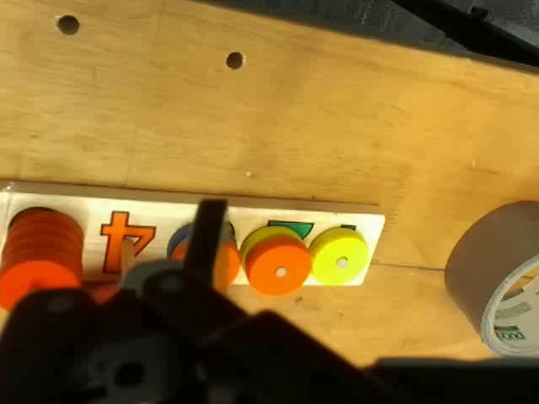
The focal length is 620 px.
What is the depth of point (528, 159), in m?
0.396
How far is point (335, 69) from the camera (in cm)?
33.0
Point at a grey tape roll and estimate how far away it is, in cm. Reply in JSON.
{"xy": [530, 320], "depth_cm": 43.1}
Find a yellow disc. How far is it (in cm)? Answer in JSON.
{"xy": [338, 248], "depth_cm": 36.0}
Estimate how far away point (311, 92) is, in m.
0.333
